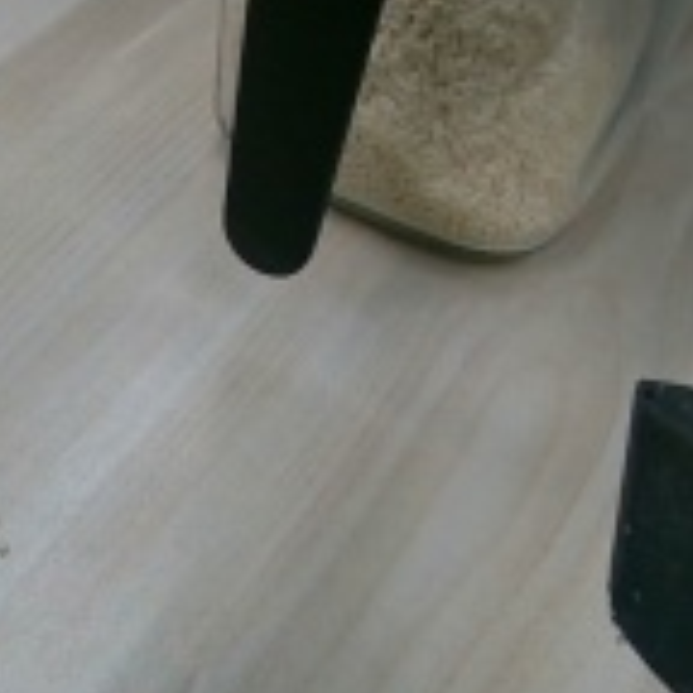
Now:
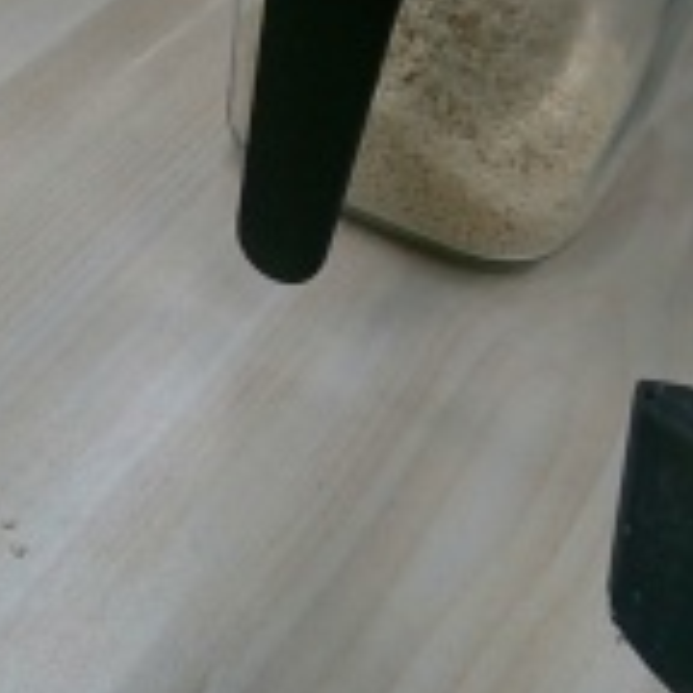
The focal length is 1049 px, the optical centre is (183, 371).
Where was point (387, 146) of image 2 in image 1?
[375, 137]
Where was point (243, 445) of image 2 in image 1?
[230, 440]
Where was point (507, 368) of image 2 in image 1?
[499, 361]
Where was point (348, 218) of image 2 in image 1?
[336, 209]
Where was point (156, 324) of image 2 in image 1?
[142, 318]
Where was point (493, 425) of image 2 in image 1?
[484, 420]
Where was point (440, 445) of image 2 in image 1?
[430, 440]
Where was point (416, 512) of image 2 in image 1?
[406, 509]
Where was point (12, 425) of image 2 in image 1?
out of view
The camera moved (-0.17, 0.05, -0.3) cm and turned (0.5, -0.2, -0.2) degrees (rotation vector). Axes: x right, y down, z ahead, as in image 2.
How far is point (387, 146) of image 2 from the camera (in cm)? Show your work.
Same point in image 1: (375, 137)
Lens distortion: small
With the camera's turn undone = (375, 137) rotated by (-0.5, 0.2, 0.2) degrees = (379, 147)
Parallax in x = 379 - 387 = -8 px, too small to triangulate
Estimated depth ≈ 17.7 cm
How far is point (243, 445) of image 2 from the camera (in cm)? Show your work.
Same point in image 1: (230, 440)
Lens distortion: small
With the camera's turn undone = (230, 440) rotated by (-0.5, 0.2, 0.2) degrees = (233, 449)
Parallax in x = 233 - 243 = -10 px
Pixels from centre = 233 - 183 = 50 px
Depth = (focal length · move right - pixels from centre · move ahead) / parallax = (1049 · (-0.17) - 50 · (-0.3)) / (-10) = (-178.33 - (-15)) / (-10) = -163.33 / (-10) = 16.3 cm
